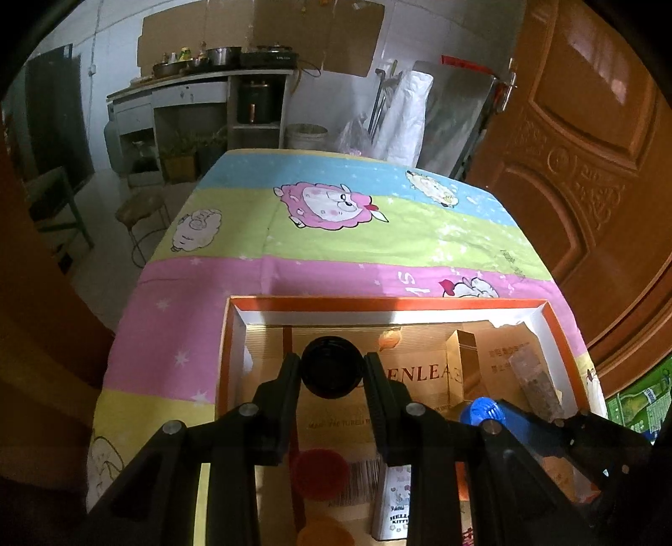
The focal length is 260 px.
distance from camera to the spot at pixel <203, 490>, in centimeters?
~10.4 cm.

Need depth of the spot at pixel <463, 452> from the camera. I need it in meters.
~0.061 m.

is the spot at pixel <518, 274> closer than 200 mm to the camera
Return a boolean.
False

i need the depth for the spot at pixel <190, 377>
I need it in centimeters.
~14.4 cm.

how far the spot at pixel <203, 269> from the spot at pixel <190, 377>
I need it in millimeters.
~96 mm.

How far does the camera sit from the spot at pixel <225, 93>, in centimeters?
~100.0 cm.

